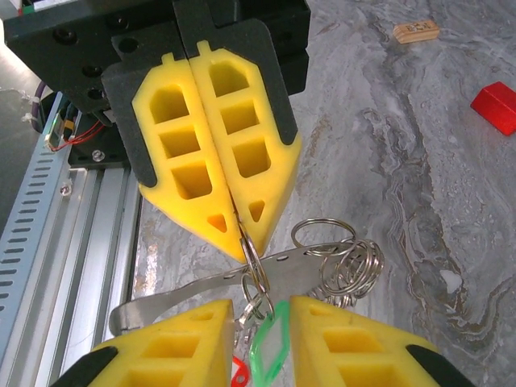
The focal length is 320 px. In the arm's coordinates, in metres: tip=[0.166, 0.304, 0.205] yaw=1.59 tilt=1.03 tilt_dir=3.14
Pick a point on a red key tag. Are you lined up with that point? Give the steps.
Red key tag: pixel (239, 368)
Spot straight below the gripper: (255, 370)
Error right in the picture ~ -0.013 m
Error up in the picture ~ 0.000 m
Picture right, in the arm's axes = (cos(yaw), sin(yaw)) = (cos(1.59), sin(1.59)) = (-0.019, 1.000)
Picture up, in the arm's axes = (-sin(yaw), cos(yaw)) = (-1.000, -0.019)
Move = error right * picture right + error up * picture up = -0.013 * (-0.019, 1.000) + 0.000 * (-1.000, -0.019) = (0.000, -0.013) m
Goal = tip + move = (0.166, 0.304) + (0.000, -0.013) = (0.166, 0.291) m
Distance to move = sqrt(0.000**2 + (-0.013)**2) = 0.013 m
Lined up (within 0.02 m)? 0.013 < 0.02, so yes
